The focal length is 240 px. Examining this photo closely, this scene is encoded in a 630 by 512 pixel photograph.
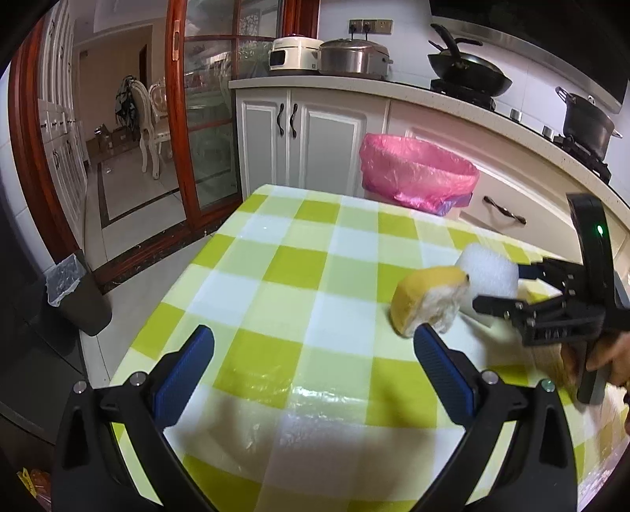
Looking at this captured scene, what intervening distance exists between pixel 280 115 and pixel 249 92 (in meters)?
0.23

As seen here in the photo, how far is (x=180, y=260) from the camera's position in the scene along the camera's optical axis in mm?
1119

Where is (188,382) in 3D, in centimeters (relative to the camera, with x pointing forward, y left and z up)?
(7.8, 5.0, -4.9)

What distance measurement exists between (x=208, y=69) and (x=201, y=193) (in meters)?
0.71

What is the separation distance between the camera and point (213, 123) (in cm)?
108.4

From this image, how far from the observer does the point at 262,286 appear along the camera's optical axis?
0.23 m

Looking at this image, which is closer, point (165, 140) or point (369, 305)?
point (369, 305)

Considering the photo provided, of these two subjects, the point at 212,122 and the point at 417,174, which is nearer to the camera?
the point at 417,174

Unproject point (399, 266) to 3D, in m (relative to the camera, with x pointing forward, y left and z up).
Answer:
(0.262, -0.095, -0.008)

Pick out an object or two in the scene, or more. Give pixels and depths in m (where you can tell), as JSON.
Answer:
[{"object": "yellow scrap", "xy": [426, 301], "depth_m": 0.166}, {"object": "glass door", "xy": [204, 130]}, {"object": "pink-lined trash bin", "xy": [417, 178], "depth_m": 0.351}, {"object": "small dark floor bin", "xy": [75, 292]}, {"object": "foam block", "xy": [488, 275], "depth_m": 0.185}, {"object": "counter", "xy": [432, 94], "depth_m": 0.417}]

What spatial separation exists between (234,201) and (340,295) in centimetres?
135.5

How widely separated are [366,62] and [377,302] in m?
0.97

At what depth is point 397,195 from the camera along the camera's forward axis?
38.7 cm

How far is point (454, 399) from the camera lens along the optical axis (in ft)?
0.22

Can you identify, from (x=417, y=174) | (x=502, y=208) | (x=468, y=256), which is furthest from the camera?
(x=502, y=208)

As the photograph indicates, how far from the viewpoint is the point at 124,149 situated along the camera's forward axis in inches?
115.31

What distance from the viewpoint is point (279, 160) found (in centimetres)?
93.6

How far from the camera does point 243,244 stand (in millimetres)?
276
